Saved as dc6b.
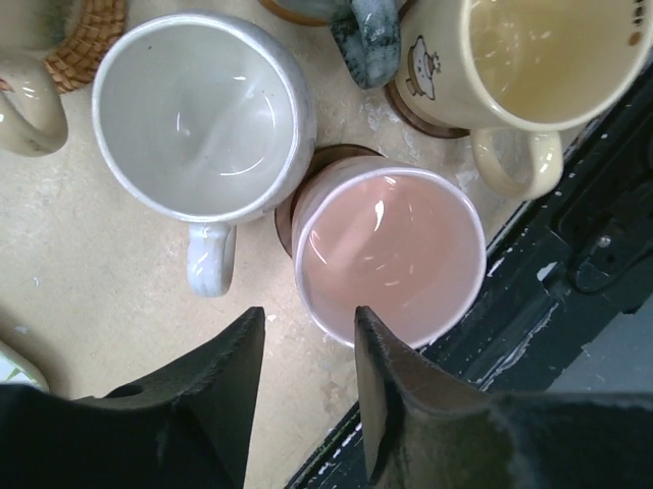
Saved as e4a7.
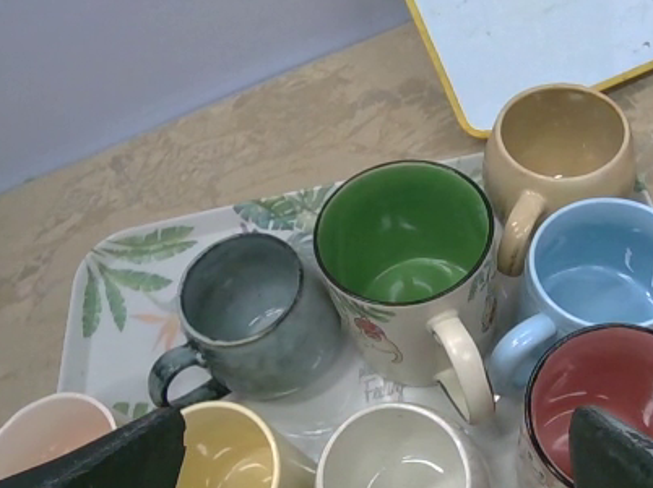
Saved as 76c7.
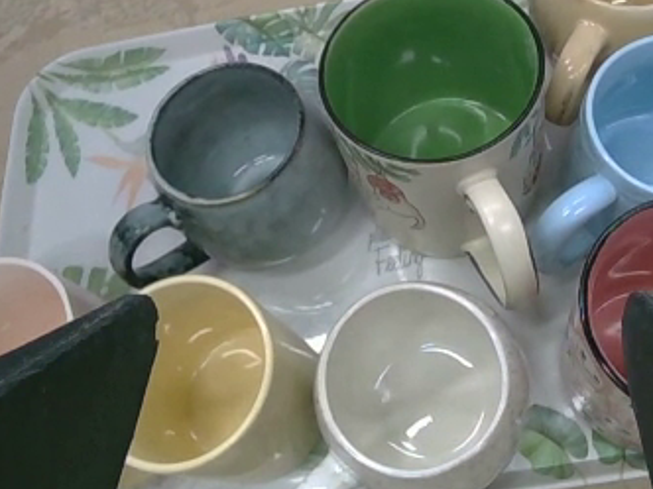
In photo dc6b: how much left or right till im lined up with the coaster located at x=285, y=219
left 0.8 in
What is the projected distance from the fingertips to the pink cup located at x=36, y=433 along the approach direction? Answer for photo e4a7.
4.6 in
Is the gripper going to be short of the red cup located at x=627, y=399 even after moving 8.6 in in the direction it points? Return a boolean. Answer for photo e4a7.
false
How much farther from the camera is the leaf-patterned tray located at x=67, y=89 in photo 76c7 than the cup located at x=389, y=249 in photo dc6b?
9.8 in
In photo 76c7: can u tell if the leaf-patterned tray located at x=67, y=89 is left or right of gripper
left
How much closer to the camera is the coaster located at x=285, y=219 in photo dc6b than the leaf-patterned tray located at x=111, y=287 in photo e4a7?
9.9 in
